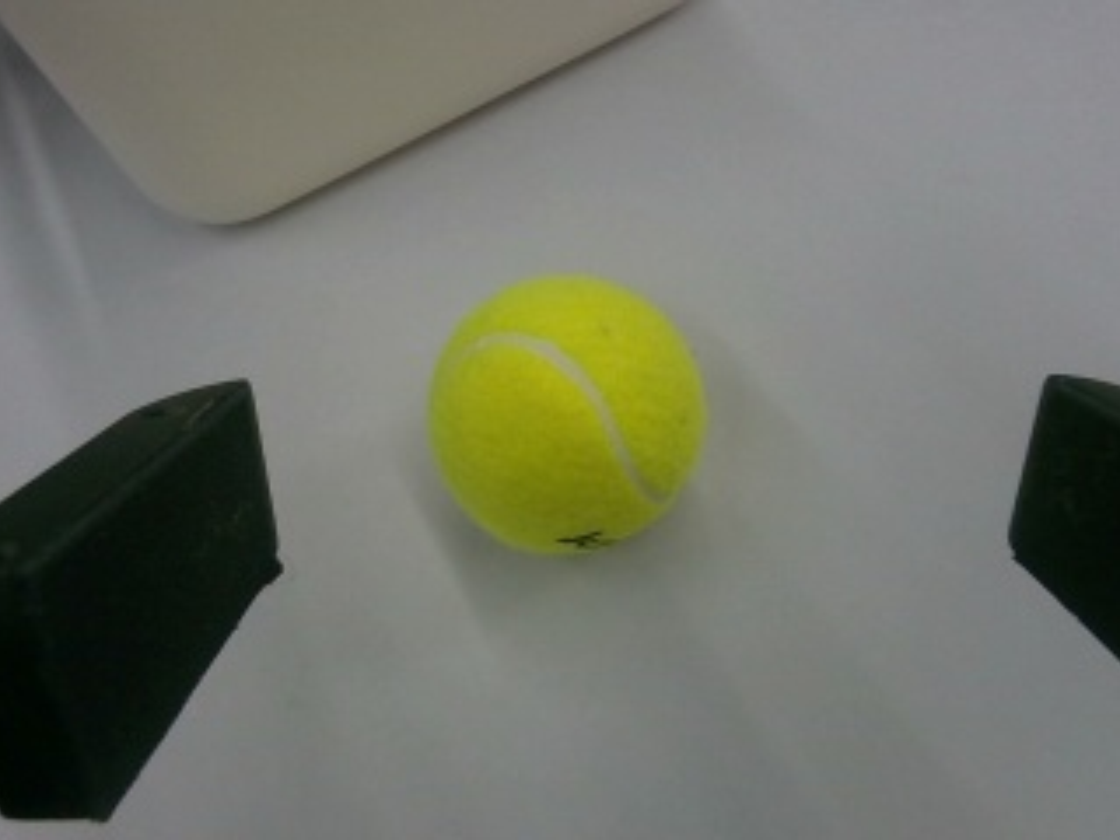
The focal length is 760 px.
**Question:** How broad is the yellow-green tennis ball at column 565, row 404, in cm? Roughly is fine.
**Answer:** 6cm

